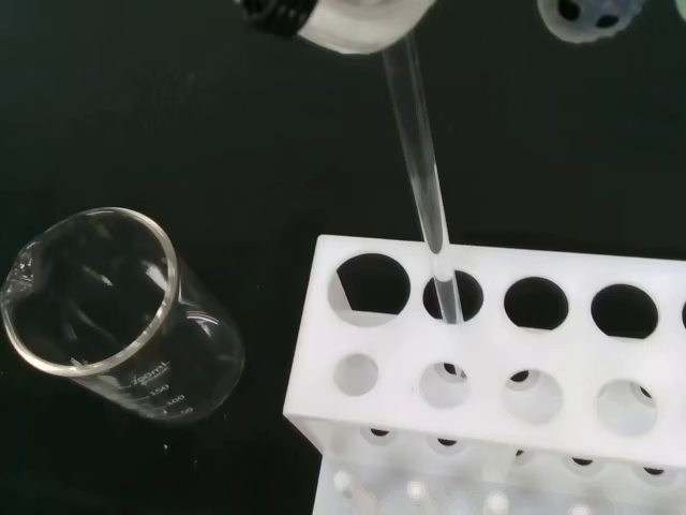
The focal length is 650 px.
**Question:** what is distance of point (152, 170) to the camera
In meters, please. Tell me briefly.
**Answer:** In this image, the depth of point (152, 170) is roughly 0.388 m.

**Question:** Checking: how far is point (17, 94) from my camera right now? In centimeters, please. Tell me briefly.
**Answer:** Relative to the camera, point (17, 94) sits at a depth of 43.4 cm.

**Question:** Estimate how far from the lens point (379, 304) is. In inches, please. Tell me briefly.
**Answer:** Measured from the camera, point (379, 304) is 12.9 in away.

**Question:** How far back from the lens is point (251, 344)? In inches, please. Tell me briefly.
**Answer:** Seen from the camera, point (251, 344) lies at a depth of 12.9 in.

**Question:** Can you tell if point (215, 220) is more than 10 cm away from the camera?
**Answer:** Yes

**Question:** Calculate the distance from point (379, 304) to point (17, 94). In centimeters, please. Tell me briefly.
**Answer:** From point (379, 304) to point (17, 94) it is 28.7 cm.

